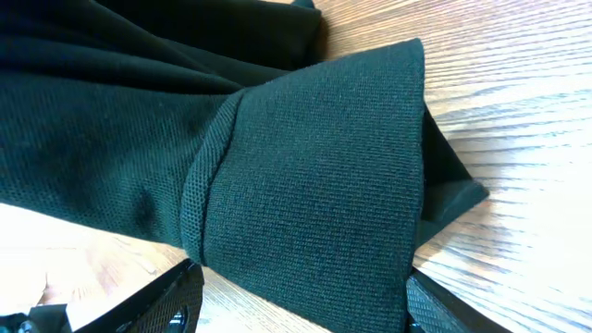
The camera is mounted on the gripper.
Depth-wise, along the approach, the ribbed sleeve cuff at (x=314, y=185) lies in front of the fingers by 6mm.
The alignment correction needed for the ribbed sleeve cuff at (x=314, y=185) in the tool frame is 6mm right and 29mm up.
